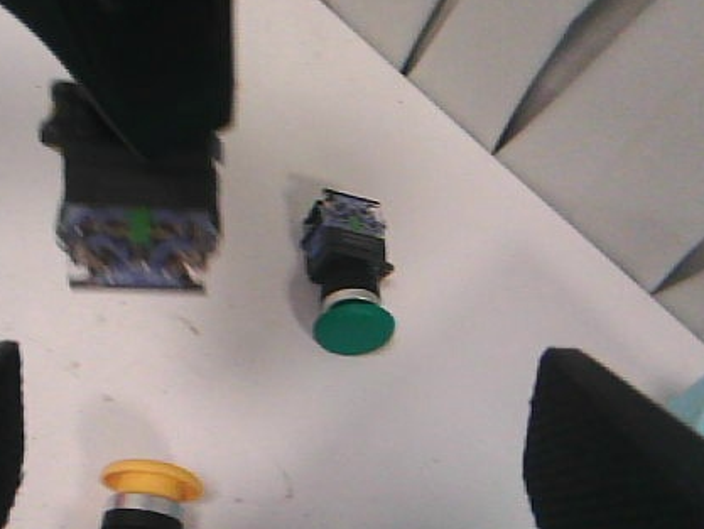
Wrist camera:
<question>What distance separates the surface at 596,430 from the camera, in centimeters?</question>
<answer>9.9 cm</answer>
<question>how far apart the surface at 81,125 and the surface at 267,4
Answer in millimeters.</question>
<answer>393 mm</answer>
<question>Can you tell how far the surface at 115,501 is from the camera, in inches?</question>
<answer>11.9 in</answer>
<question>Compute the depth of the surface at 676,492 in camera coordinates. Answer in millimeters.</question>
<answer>84 mm</answer>
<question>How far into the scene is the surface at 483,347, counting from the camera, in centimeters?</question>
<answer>46.0 cm</answer>
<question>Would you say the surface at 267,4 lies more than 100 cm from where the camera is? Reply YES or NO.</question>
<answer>NO</answer>
